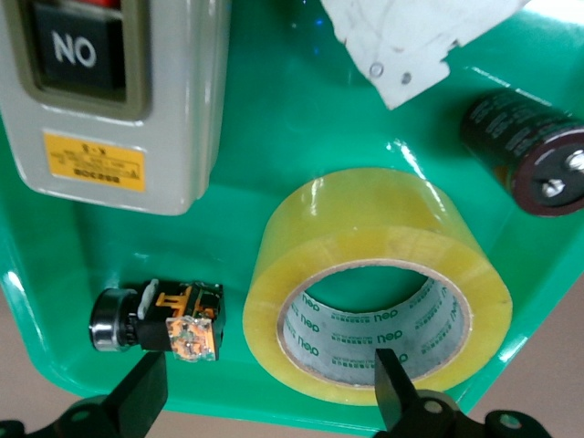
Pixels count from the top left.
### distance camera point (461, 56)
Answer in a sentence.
Point (461, 56) sits about 13.3cm away.

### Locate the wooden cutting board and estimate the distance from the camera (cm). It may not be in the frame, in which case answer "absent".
absent

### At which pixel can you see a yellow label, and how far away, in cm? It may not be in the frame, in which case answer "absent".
(96, 162), 11.1cm

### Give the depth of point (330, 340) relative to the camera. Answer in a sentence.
The camera is 19.2cm from point (330, 340).

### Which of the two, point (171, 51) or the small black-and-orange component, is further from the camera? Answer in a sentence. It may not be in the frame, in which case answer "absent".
It's the small black-and-orange component.

